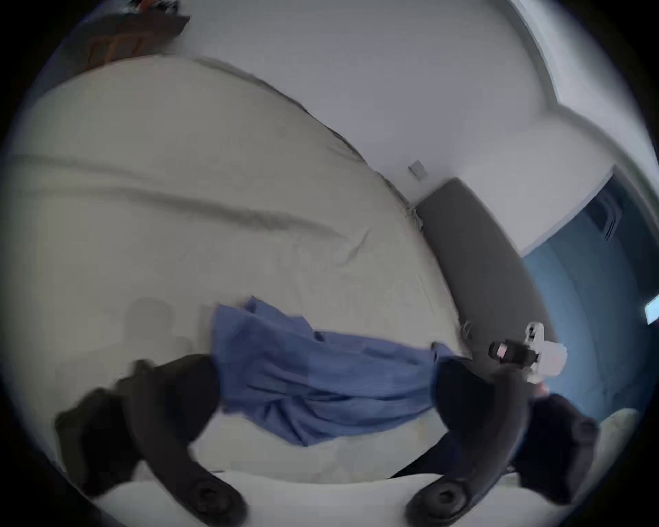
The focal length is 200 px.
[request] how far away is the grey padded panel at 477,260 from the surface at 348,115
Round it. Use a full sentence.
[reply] As the crow flies, the surface at 348,115 to the grey padded panel at 477,260 is 1.20 meters.
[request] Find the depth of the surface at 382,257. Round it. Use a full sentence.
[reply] From the viewpoint of this photo, the surface at 382,257 is 0.51 meters away.
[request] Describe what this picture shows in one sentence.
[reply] A gripper with two dark fingers is holding or reaching around a piece of fabric on a large surface covered with a pale sheet, in a room with white walls.
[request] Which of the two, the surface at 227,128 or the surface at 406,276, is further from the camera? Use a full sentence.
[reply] Of the surface at 227,128 and the surface at 406,276, the more remote from the camera is the surface at 406,276.
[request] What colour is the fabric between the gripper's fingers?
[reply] Blue
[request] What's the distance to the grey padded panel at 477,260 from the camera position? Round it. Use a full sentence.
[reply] In camera coordinates, the grey padded panel at 477,260 has a depth of 0.93 meters.
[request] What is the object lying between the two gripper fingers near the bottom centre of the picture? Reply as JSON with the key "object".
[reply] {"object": "crumpled cloth"}
